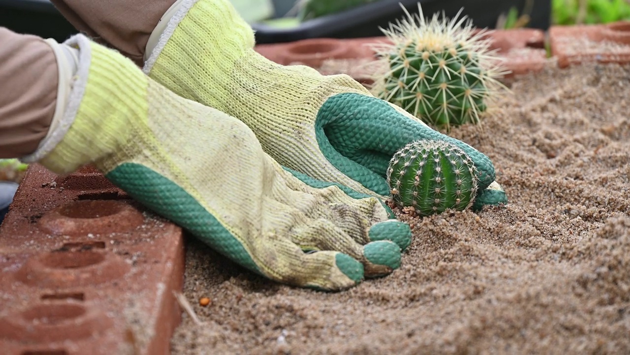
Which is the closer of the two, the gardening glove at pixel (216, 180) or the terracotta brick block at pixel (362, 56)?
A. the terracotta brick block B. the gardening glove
B

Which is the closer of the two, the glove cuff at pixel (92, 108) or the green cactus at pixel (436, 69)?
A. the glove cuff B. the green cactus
A

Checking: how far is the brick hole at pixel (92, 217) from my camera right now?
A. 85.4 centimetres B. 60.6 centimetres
B

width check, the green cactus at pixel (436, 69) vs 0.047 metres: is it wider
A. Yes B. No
A

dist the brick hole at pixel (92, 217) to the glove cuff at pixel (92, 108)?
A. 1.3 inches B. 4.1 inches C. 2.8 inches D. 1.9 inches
C

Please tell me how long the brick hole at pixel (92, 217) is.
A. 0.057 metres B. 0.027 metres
A

